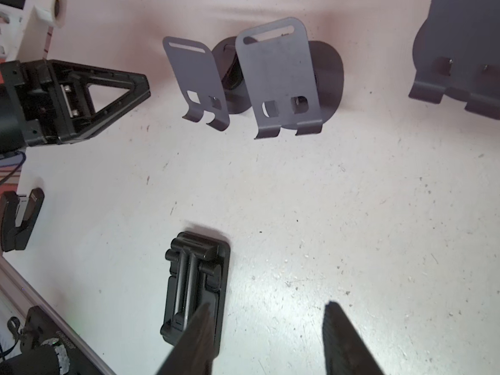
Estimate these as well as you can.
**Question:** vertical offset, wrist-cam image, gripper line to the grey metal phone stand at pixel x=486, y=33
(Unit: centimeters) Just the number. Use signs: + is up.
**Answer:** 7.2

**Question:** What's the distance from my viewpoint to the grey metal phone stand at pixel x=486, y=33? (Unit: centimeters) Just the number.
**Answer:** 17.0

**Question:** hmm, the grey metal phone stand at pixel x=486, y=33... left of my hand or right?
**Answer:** right

